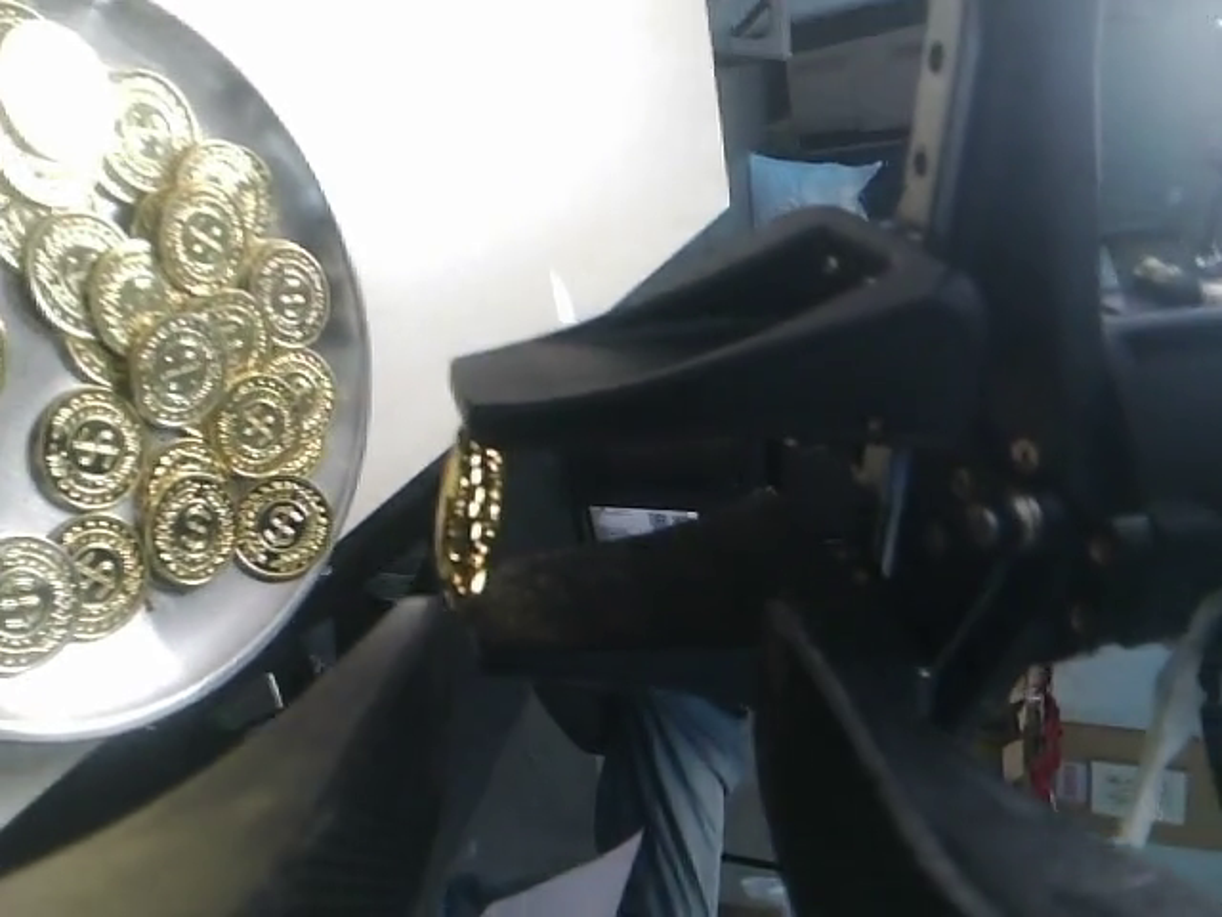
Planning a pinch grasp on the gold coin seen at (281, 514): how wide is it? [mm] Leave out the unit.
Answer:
32
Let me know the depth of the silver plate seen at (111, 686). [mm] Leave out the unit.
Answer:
255
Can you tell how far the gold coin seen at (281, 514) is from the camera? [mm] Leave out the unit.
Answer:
319
